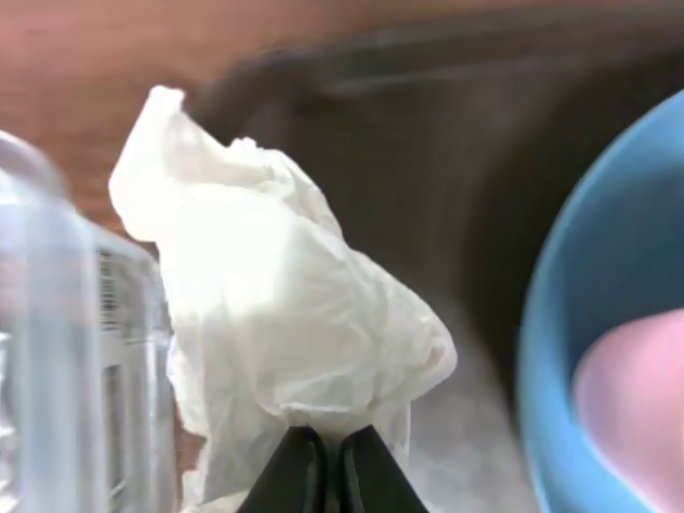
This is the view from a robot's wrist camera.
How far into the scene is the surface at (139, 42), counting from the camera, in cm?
Estimated at 20.6 centimeters.

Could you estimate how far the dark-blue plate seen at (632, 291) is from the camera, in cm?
Looks like 18.7 centimeters.

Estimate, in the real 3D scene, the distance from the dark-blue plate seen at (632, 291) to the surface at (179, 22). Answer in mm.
About 208 millimeters, straight-line.

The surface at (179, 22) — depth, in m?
I'd say 0.208 meters.

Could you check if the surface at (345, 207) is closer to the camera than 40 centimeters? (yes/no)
yes

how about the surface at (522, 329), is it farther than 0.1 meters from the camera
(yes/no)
yes

